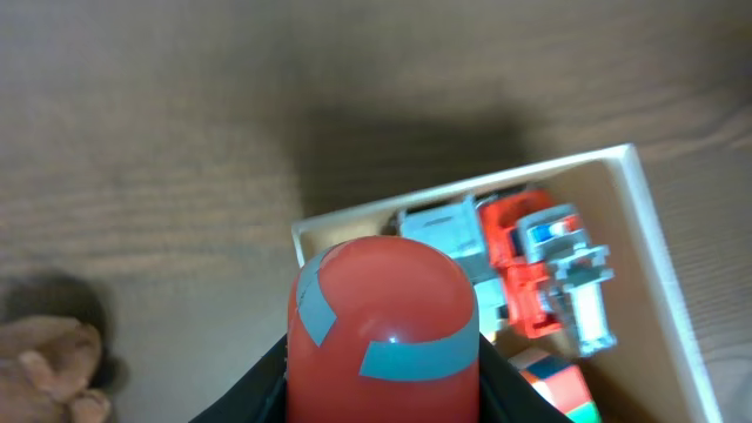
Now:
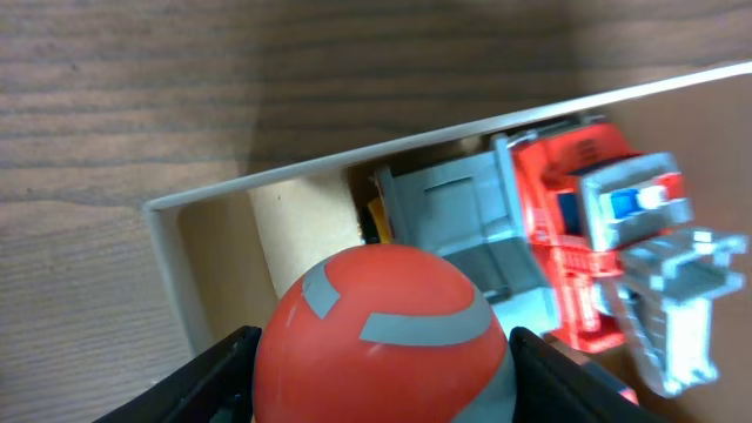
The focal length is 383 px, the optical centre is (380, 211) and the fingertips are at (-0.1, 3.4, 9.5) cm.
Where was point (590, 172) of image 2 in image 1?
[524, 216]
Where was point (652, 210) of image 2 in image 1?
[562, 237]
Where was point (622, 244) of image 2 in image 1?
[544, 258]
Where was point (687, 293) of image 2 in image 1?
[581, 281]
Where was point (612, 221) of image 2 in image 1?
[537, 244]
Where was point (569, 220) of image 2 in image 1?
[515, 247]
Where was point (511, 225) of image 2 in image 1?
[475, 246]
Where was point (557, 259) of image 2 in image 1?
[512, 274]
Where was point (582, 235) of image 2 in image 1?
[522, 255]
